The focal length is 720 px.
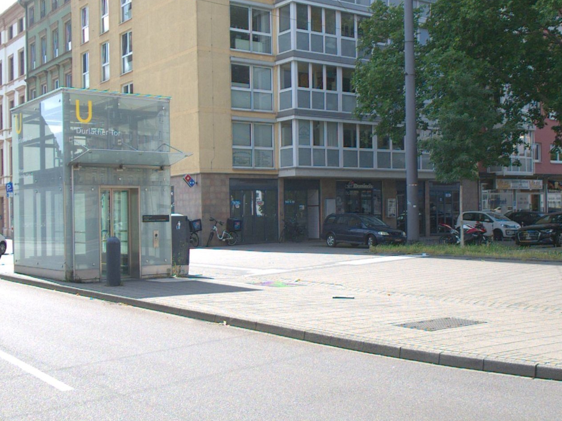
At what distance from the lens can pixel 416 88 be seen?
29.1 metres

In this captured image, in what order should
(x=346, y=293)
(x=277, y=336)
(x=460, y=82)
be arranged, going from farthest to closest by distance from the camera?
(x=460, y=82) > (x=346, y=293) > (x=277, y=336)

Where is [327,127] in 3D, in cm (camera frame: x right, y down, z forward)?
(233, -399, 3644)

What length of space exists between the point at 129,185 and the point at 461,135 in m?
11.6

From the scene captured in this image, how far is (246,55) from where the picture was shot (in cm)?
3497

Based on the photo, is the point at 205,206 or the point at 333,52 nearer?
the point at 205,206

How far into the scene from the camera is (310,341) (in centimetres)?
920

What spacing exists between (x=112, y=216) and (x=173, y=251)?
185cm

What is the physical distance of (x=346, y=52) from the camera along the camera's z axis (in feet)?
122

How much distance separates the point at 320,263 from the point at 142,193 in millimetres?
5883

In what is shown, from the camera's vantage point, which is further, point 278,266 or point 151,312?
point 278,266

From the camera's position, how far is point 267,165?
36043mm

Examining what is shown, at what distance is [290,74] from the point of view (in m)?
35.1

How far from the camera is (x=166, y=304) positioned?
40.8ft

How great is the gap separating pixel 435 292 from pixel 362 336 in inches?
218

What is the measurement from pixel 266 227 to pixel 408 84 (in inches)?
481

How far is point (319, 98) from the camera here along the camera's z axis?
3603 centimetres

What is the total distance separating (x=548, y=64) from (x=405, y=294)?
22.7 meters

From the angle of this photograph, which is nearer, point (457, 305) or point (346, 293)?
point (457, 305)

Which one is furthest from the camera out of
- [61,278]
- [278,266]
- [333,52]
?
[333,52]

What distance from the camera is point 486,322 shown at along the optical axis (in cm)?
1046

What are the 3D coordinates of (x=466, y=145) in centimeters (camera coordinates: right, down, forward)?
(590, -198, 2313)

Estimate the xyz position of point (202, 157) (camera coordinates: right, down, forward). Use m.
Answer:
(-3.62, -2.37, 33.43)
